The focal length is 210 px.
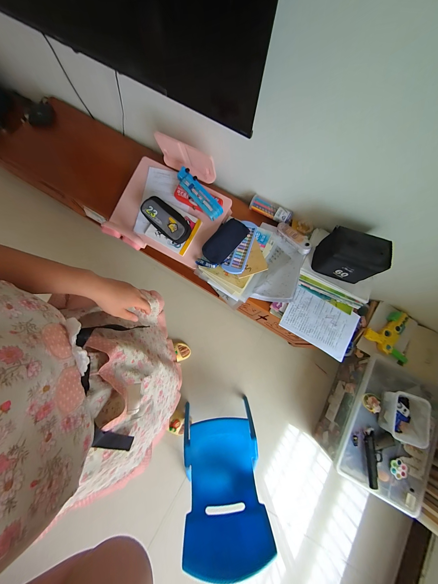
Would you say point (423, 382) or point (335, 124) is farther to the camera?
point (423, 382)

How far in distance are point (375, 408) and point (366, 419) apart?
9.7cm

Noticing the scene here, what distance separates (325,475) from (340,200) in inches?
96.03

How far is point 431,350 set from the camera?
41.48 inches

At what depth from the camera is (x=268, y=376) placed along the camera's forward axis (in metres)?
1.433

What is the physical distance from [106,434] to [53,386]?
216mm

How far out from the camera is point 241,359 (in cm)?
149.5

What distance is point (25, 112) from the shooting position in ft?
3.574

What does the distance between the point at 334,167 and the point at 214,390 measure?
1.276 meters

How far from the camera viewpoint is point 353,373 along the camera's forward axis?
1101mm

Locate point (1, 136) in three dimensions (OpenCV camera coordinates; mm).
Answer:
(-1186, -851, 1139)

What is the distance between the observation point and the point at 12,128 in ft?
3.686

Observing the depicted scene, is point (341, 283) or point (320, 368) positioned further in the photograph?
point (320, 368)

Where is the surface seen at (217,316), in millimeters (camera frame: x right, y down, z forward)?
(-13, 165, 1398)

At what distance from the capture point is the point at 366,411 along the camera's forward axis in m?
0.995

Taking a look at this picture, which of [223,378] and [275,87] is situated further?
[223,378]

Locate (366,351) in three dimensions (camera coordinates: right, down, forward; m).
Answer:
(0.750, 0.305, 1.061)

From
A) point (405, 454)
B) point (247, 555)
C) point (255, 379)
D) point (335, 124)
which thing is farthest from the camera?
point (255, 379)

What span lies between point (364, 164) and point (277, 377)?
1.243 metres

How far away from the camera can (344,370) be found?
1.172 m

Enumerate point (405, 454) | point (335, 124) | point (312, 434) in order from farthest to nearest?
point (312, 434) → point (405, 454) → point (335, 124)

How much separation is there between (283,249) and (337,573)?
6.906ft

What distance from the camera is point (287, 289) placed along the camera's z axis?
32.69 inches
